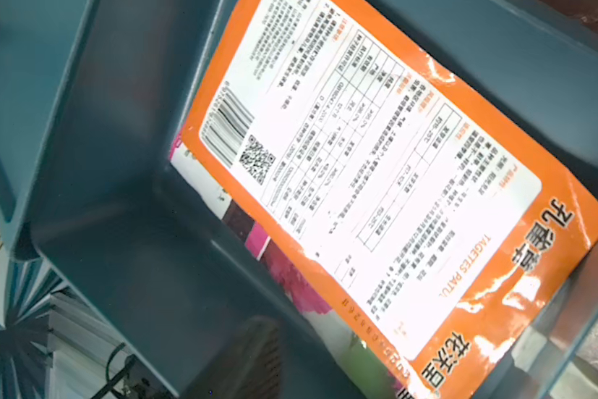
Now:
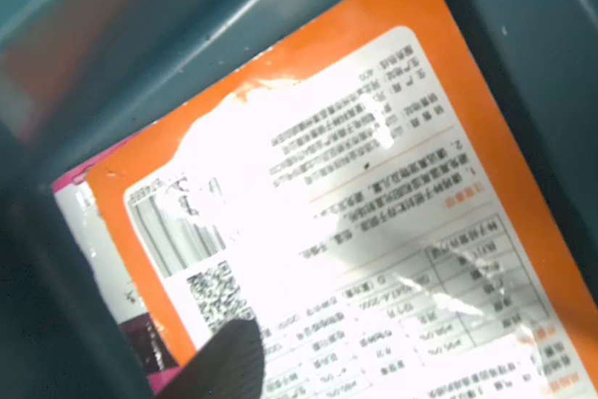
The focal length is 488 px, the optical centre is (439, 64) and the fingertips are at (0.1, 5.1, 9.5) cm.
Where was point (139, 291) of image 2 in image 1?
[223, 188]
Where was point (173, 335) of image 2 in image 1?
[247, 203]
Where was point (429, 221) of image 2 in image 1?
[330, 53]
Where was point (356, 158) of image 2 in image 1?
[287, 41]
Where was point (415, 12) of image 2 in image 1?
out of view
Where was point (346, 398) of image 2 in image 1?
[335, 182]
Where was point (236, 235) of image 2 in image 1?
[251, 118]
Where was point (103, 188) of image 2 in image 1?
[189, 139]
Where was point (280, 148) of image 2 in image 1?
[254, 59]
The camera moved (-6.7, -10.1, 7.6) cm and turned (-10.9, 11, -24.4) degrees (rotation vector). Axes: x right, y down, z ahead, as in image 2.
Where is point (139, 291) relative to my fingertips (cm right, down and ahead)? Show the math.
In image 1: (223, 188)
Lens distortion: small
Without the rotation = (223, 188) rotated by (10.9, -11, 24.4) degrees = (88, -27)
Shift in y = -27 - 291 = -318 px
Pixels from centre = -27 - 64 = -91 px
Depth = (focal length × move down - pixels from centre × move ahead) / shift = (488 × (-10.1) - (-91) × 7.6) / (-318) = (-4928.8 - (-691.6)) / (-318) = -4237.2 / (-318) = 13.3 cm
Right of the camera ≈ -8.2 cm
Down from the camera ≈ 5.8 cm
From the fingertips = (right, down, depth) - fingertips = (-8.2, 5.8, 13.3) - (0.1, 5.1, 9.5) = (-8.3, 0.7, 3.8) cm
Between the fingers? no
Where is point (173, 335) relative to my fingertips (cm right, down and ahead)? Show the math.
In image 1: (247, 203)
Lens distortion: small
Without the rotation = (247, 203) rotated by (10.9, -11, 24.4) degrees = (111, -1)
Shift in y = -1 - 335 = -336 px
Pixels from centre = -1 - 64 = -65 px
Depth = (focal length × move down - pixels from centre × move ahead) / shift = (488 × (-10.1) - (-65) × 7.6) / (-336) = (-4928.8 - (-494)) / (-336) = -4434.8 / (-336) = 13.2 cm
Right of the camera ≈ -7.2 cm
Down from the camera ≈ 6.8 cm
From the fingertips = (right, down, depth) - fingertips = (-7.2, 6.8, 13.2) - (0.1, 5.1, 9.5) = (-7.3, 1.7, 3.7) cm
Between the fingers? no
